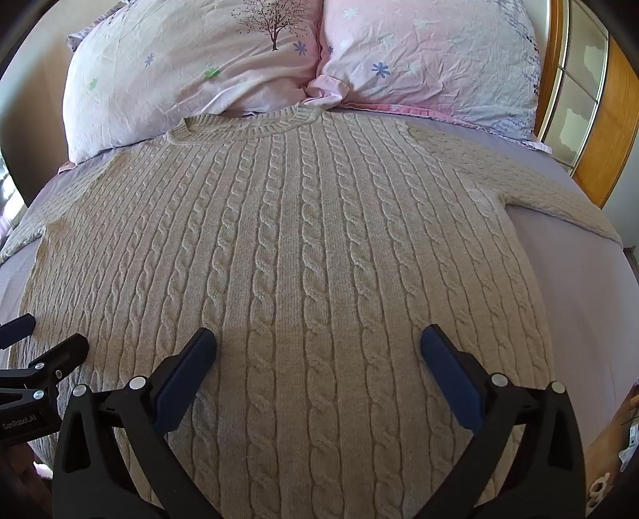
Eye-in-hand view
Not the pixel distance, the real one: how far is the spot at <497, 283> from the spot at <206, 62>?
Taking depth into account, the spot at <497, 283> and the spot at <206, 62> are 40.2 cm apart.
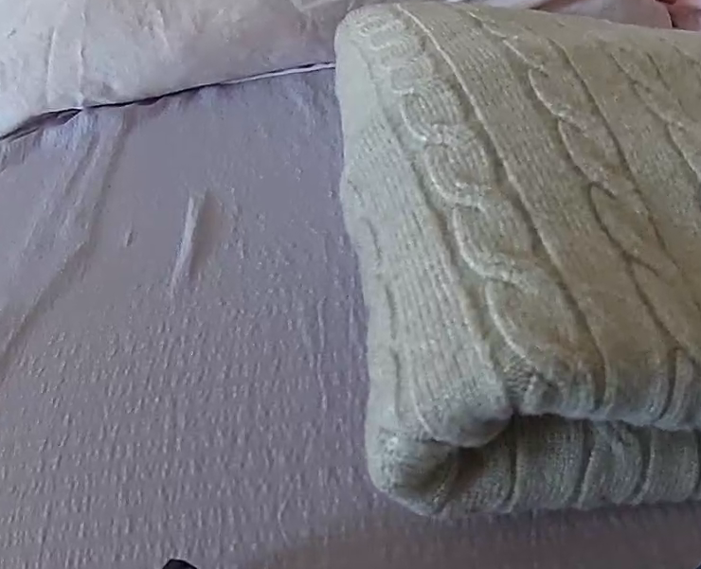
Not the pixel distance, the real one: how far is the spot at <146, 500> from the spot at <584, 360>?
Taking depth into account, the spot at <146, 500> and the spot at <584, 360> are 10.0 cm apart.
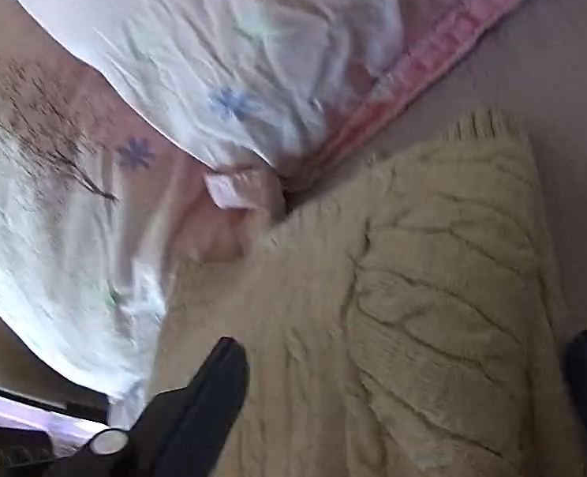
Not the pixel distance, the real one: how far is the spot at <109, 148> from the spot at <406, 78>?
Taking depth into account, the spot at <109, 148> and the spot at <406, 78> are 19.7 cm apart.
